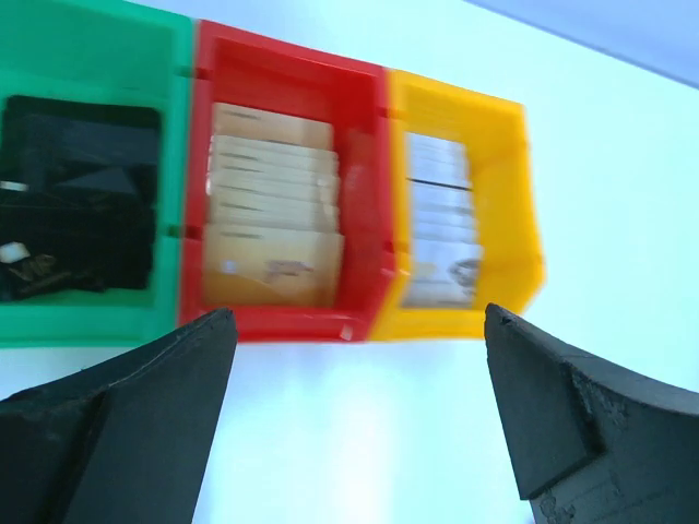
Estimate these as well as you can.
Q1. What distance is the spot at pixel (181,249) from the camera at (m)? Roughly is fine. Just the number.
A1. 0.21

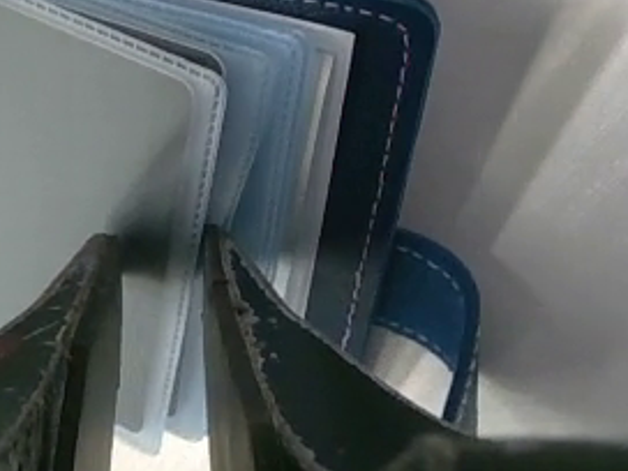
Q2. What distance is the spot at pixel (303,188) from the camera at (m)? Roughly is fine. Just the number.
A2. 0.14

